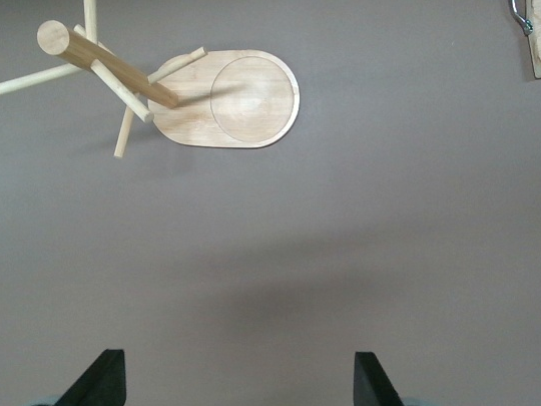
What's the depth of the rack at (232, 98) in this frame, in m? 0.55 m
Depth to the surface at (355, 51), please. Answer in m. 0.54 m
Estimate the camera's range to the surface at (435, 357). Answer in m. 0.58 m
The rack at (232, 98) and the surface at (435, 357): distance, in m? 0.49 m
